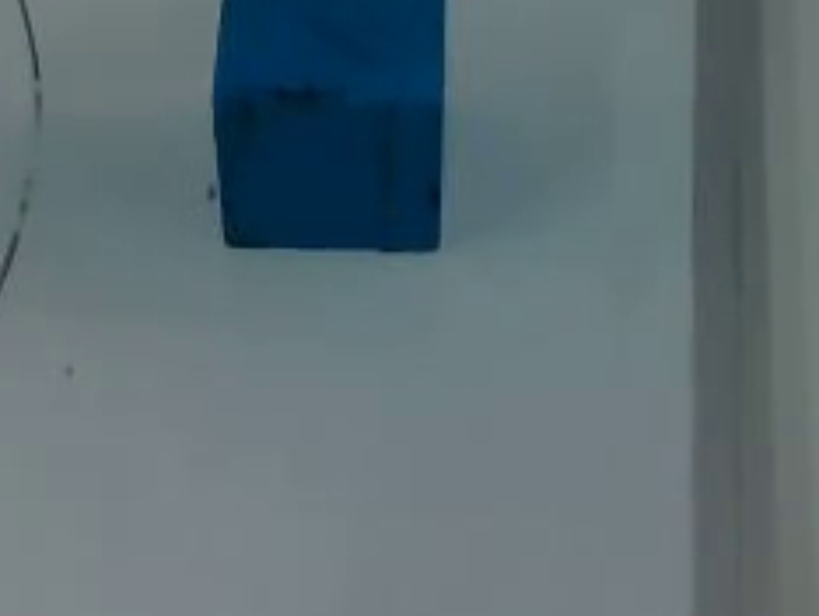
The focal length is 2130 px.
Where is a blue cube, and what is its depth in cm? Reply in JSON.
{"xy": [337, 96], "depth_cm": 43.8}
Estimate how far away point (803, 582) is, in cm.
42.0
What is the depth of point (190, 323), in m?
0.463
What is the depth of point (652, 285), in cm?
46.9
